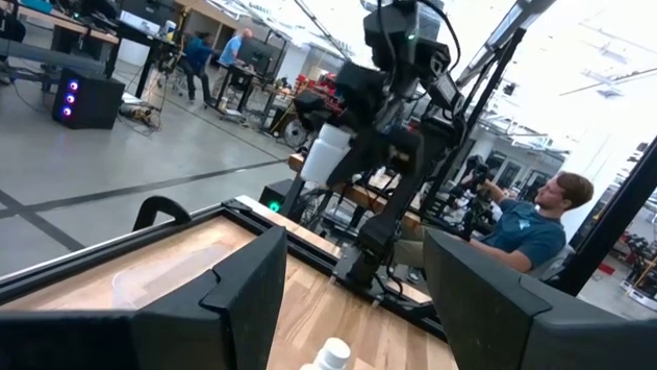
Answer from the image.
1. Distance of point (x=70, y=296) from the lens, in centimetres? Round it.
44 centimeters
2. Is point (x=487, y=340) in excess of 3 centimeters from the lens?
yep
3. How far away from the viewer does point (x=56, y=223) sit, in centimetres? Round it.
192 centimeters
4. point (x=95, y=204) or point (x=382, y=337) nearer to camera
point (x=382, y=337)
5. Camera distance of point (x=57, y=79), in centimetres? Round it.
344 centimeters
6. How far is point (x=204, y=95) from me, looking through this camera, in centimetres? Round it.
550 centimeters
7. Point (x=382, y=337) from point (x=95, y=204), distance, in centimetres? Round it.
232 centimeters
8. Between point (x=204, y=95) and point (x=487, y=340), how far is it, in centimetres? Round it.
599 centimeters
